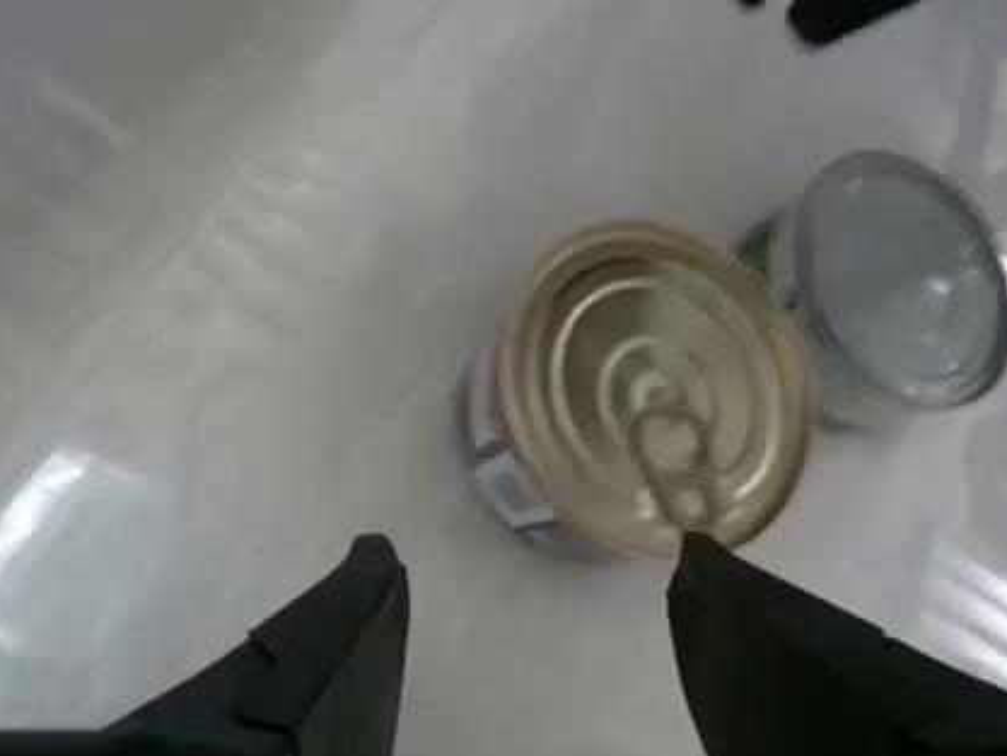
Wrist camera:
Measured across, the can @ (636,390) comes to 7.9 cm.
